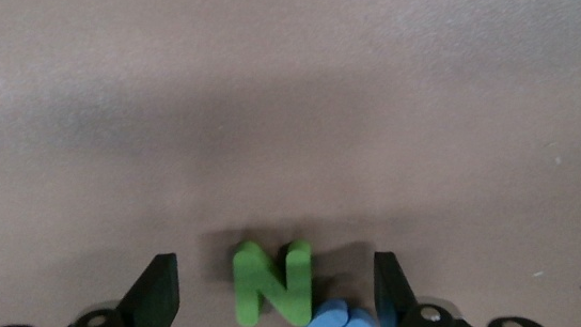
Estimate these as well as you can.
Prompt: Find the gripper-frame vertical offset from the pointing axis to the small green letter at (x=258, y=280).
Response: Down by 0.2 centimetres

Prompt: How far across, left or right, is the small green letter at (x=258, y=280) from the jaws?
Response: Left by 0.6 centimetres

